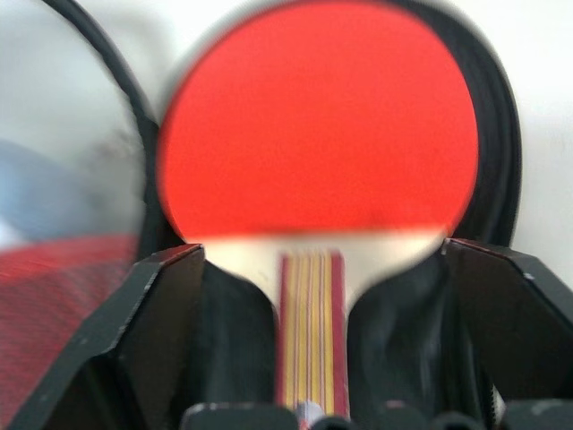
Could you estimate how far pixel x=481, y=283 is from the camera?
8.5cm

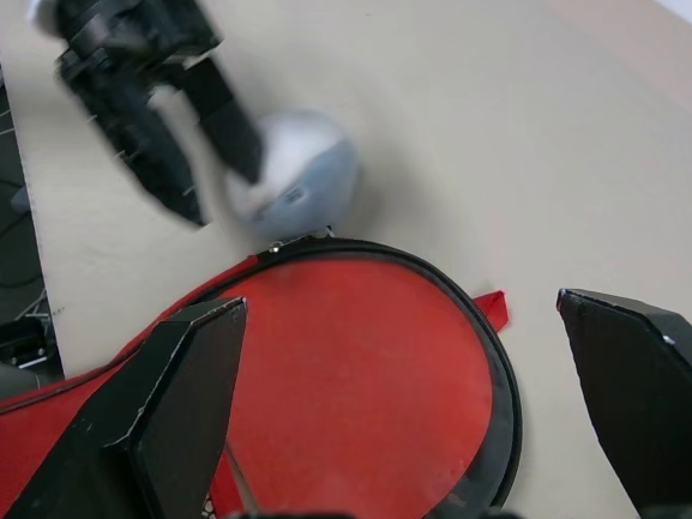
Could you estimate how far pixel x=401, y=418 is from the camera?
23.1cm

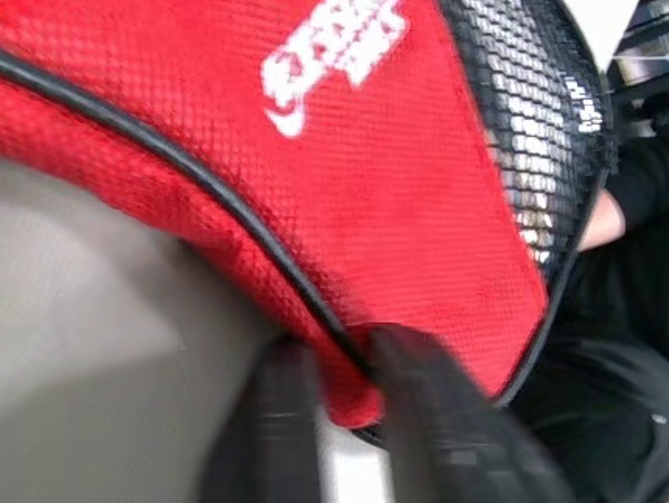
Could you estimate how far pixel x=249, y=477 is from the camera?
6.3cm

